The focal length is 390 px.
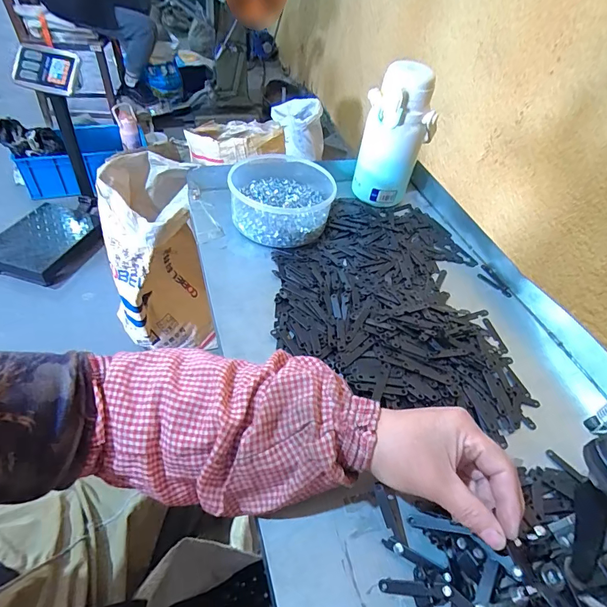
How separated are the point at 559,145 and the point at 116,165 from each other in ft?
4.374

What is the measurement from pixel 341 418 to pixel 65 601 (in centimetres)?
33.7

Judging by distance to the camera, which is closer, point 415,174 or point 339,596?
point 339,596

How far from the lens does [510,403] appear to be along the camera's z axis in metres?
0.416

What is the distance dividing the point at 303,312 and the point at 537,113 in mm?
1285

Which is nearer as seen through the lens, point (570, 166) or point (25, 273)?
point (570, 166)

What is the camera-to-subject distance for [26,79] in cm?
133.0

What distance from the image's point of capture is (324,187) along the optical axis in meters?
0.635

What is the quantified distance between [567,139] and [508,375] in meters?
1.108

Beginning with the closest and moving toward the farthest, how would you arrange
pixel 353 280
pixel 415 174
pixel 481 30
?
pixel 353 280 < pixel 415 174 < pixel 481 30

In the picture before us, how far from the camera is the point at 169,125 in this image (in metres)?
2.457

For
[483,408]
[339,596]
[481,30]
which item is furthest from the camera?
[481,30]

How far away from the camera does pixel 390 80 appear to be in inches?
21.60

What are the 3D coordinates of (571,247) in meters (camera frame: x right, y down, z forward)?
(0.846, -0.176, 1.246)

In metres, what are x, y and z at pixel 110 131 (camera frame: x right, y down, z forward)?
(-1.040, -0.930, 2.131)

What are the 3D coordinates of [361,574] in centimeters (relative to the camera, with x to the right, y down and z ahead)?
(4.4, 20.4, 29.6)

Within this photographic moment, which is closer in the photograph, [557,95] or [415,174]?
[415,174]

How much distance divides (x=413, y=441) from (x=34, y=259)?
63.20 inches

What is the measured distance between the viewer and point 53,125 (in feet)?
7.223

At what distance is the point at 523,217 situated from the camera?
1.390 meters

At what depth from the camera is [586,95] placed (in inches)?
44.41

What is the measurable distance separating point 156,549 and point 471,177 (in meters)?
1.620

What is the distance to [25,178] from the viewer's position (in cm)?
185.0
